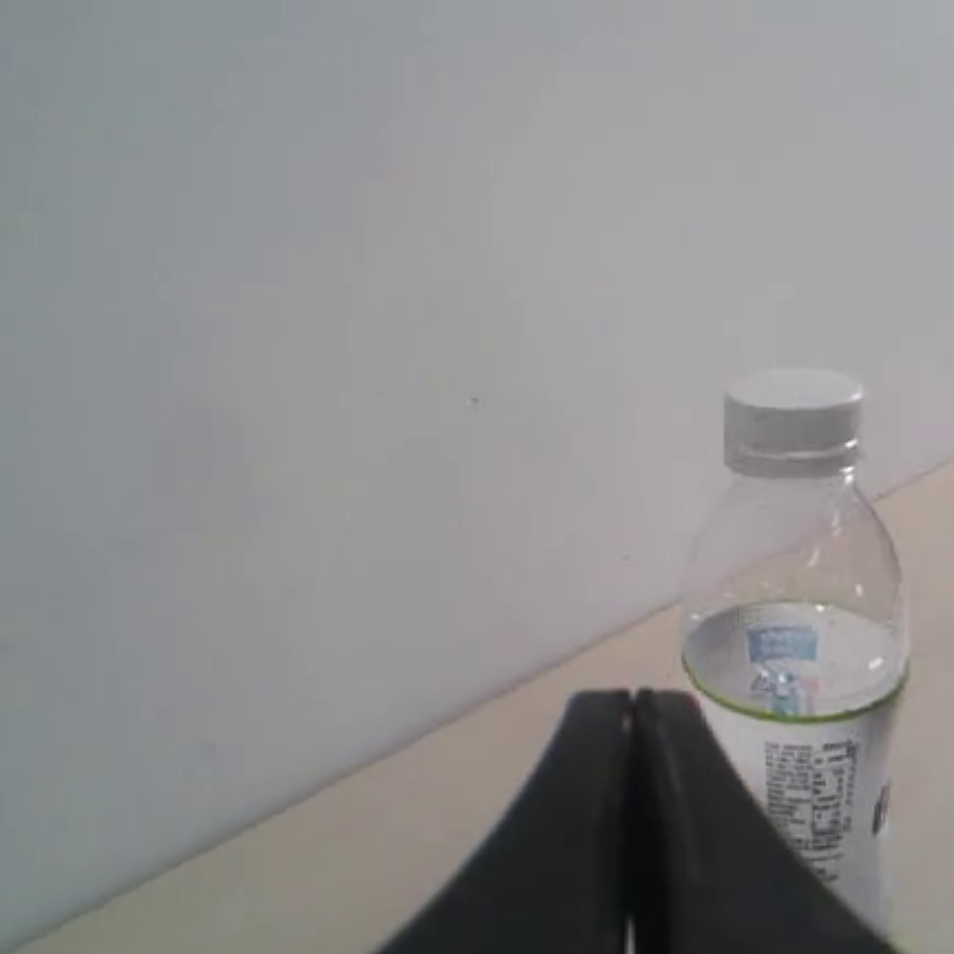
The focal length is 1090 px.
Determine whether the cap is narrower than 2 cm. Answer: No.
